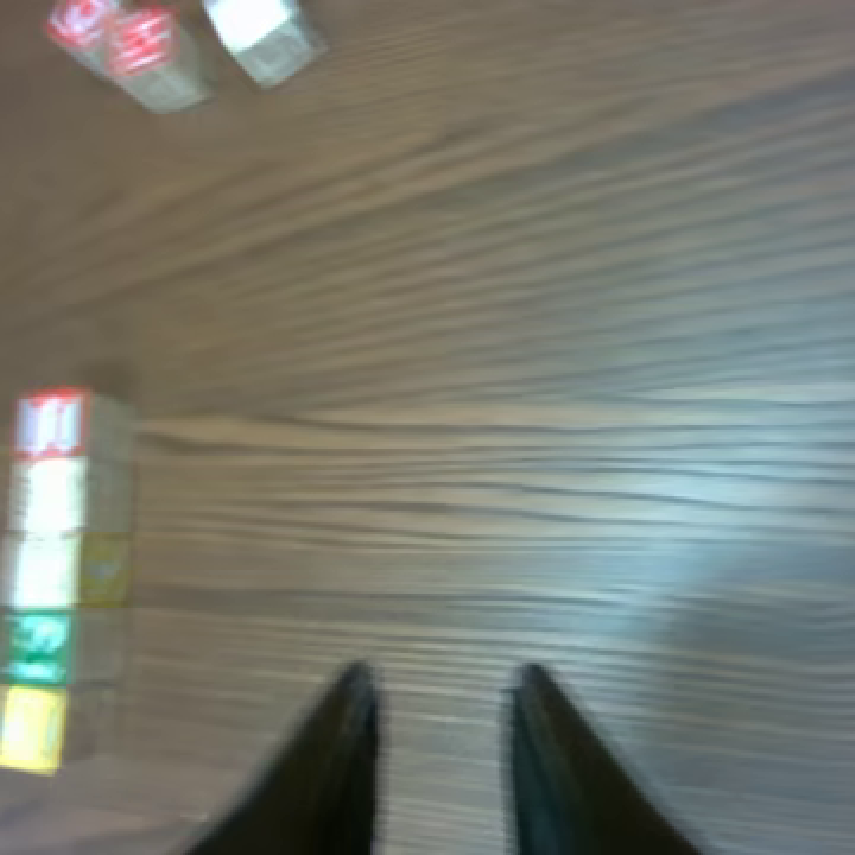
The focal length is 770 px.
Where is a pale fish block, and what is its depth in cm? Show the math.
Position in the image: (48, 725)
Endpoints: (46, 773), (48, 687)
Size in pixels = sqrt((48 - 46)^2 + (773 - 687)^2) = 86 px
Actual size ≈ 3.2 cm
Distance from the camera = focal length * actual size / size in pixels = 770 * 3.2 / 86 = 28.7 cm
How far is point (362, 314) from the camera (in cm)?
32.0
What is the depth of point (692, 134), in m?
0.29
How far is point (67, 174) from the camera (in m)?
0.39
